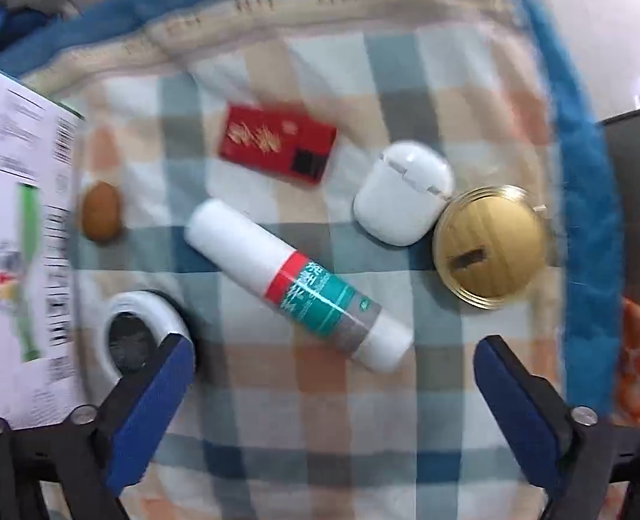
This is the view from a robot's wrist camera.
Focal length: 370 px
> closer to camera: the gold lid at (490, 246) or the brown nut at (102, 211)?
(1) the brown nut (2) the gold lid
(2) the gold lid
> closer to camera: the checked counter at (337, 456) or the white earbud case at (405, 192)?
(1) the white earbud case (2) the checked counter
(1) the white earbud case
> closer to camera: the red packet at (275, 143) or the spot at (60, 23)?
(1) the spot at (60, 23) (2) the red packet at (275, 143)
(2) the red packet at (275, 143)
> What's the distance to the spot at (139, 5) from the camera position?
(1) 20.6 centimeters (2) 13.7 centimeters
(1) 20.6 centimeters
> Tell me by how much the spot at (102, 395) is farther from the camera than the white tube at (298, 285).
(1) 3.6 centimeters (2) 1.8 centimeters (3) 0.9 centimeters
(1) 3.6 centimeters
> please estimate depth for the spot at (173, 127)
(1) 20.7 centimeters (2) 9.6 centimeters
(1) 20.7 centimeters
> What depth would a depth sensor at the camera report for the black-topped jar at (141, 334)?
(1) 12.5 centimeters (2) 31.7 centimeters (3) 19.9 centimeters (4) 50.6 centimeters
(3) 19.9 centimeters
